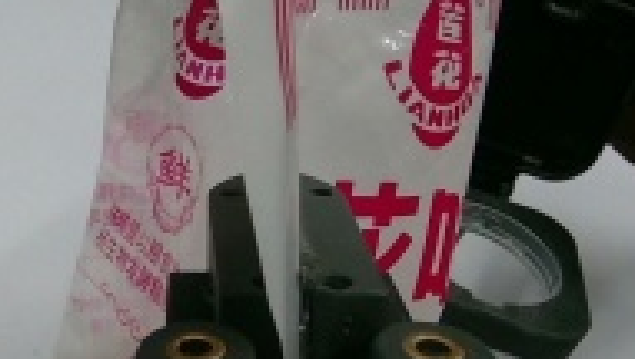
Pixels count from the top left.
1. Looking at this photo, what's the depth of point (354, 124)? Answer in a sentence.
Seen from the camera, point (354, 124) lies at a depth of 140 mm.
2. For the log: distance between point (633, 294) and point (510, 111)? Answer in a sentence.
The estimated distance from point (510, 111) to point (633, 294) is 177 mm.
3. What is the depth value of point (616, 191)? Answer in a sentence.
From the lens, point (616, 191) is about 513 mm away.
4. Which is closer to the camera if you compare point (510, 111) and point (8, 44)? Answer in a sentence.
Comparing how far point (510, 111) and point (8, 44) are from the camera, the nearer is point (510, 111).
5. How much distance separates the camera from point (4, 270)? Answer in a sentence.
Point (4, 270) has a depth from the camera of 305 mm.
6. Is point (633, 294) out past 270 mm from the camera? Yes or no?
Yes.
7. Estimate depth: point (18, 154). Answer in a sentence.
The photo places point (18, 154) at a depth of 368 mm.
8. From point (354, 124), how far is point (616, 191)? Answer in a sentence.
A string stretched from point (354, 124) to point (616, 191) would measure 418 mm.
